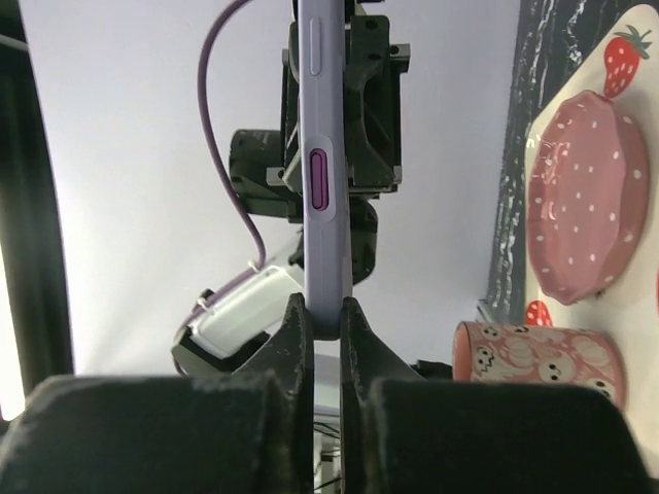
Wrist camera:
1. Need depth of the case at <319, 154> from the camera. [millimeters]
121 millimeters
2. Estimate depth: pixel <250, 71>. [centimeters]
74.7 centimeters
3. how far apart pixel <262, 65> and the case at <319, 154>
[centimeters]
70.8 centimeters
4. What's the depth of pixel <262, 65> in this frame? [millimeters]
741 millimeters
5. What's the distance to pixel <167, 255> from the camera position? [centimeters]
87.0 centimeters
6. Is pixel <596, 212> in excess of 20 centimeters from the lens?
yes
